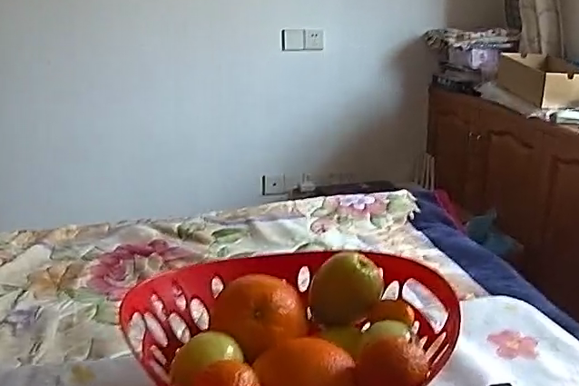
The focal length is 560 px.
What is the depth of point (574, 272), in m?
1.533
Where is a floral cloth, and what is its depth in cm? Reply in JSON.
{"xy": [16, 295], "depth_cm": 113.5}
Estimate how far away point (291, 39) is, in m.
2.095
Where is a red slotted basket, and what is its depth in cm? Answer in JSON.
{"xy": [168, 307], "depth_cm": 44.6}
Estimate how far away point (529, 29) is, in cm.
186.2
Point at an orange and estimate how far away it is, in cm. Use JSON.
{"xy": [259, 307], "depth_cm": 40.3}
